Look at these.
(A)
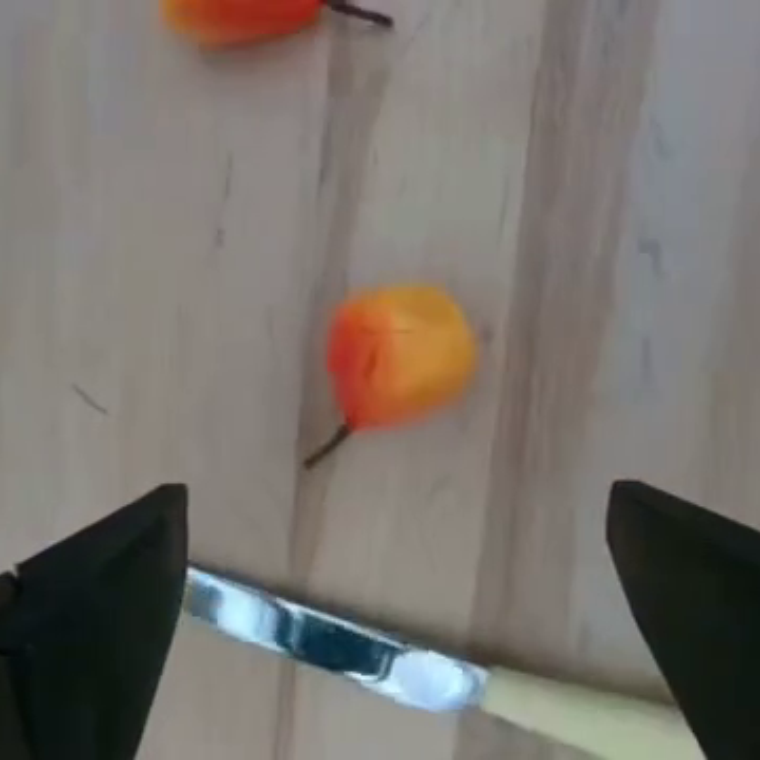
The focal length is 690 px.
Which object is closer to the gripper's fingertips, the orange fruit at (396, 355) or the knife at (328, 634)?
The orange fruit
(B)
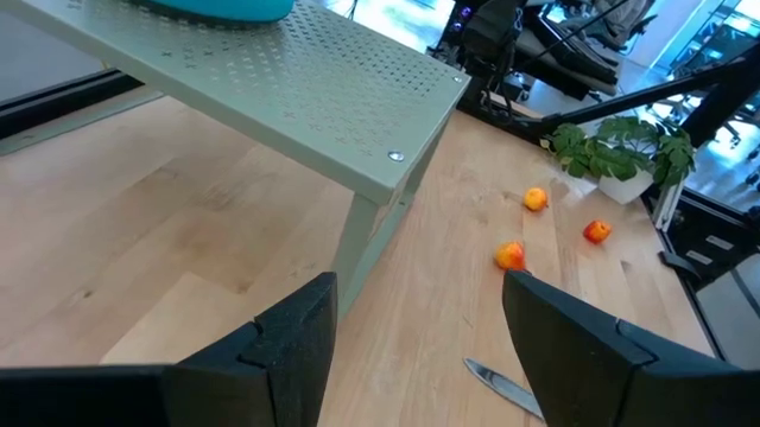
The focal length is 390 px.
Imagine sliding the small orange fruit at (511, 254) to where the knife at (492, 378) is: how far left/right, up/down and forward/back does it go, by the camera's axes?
Left by 0.047m; down by 0.091m; back by 0.095m
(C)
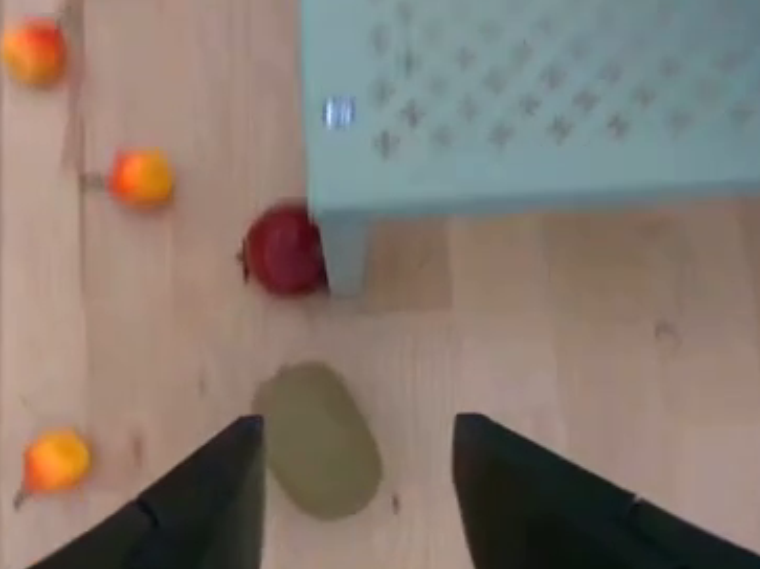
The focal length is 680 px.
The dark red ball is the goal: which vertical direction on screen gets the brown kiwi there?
Up
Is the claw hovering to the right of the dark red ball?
Yep
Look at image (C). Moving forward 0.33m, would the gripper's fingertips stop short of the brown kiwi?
Nope
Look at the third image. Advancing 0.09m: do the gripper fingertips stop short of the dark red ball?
Yep
